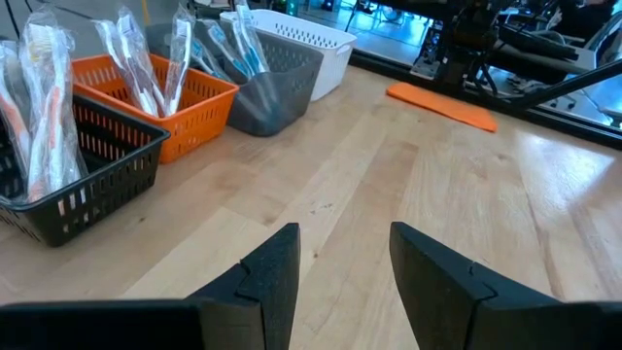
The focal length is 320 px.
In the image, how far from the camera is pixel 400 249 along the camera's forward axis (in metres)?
0.093

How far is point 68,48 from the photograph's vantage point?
28.8 cm

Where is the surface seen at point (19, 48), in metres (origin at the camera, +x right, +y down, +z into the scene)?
(-0.248, -0.110, 0.264)

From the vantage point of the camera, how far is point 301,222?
0.900ft

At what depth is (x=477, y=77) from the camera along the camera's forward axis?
665mm

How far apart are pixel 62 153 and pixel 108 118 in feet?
0.162

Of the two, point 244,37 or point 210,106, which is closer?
point 210,106

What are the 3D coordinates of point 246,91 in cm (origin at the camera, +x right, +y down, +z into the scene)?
(-7.3, -9.4, 34.3)

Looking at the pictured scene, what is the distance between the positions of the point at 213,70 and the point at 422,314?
0.417 m

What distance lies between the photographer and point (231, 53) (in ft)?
1.437

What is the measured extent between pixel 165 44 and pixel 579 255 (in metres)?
0.502

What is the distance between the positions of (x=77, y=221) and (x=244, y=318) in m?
0.223

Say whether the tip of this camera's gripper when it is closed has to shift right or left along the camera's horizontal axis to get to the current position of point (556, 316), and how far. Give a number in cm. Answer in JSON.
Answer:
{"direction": "right", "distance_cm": 2.2}

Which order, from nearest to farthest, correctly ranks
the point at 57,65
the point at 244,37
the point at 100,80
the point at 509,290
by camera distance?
the point at 509,290, the point at 57,65, the point at 100,80, the point at 244,37

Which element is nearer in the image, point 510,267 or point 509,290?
point 509,290

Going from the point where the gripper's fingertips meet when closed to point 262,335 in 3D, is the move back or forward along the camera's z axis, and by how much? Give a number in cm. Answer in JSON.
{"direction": "back", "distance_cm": 4.9}

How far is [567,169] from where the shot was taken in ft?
1.527

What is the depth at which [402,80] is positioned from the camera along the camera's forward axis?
26.40 inches

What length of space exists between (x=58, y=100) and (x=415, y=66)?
25.72 inches

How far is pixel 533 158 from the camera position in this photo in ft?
1.561

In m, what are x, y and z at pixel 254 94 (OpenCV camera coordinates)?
(-0.065, -0.091, 0.345)

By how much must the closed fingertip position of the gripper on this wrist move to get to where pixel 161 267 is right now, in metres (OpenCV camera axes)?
(-0.113, 0.042, 0.103)

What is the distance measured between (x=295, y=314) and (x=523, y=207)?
0.989 feet

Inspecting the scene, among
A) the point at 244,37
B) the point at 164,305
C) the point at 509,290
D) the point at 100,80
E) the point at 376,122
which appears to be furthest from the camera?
the point at 376,122

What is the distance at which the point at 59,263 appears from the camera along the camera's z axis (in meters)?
0.201

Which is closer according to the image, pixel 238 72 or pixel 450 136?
pixel 238 72

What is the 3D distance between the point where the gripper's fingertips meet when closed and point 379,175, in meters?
0.258
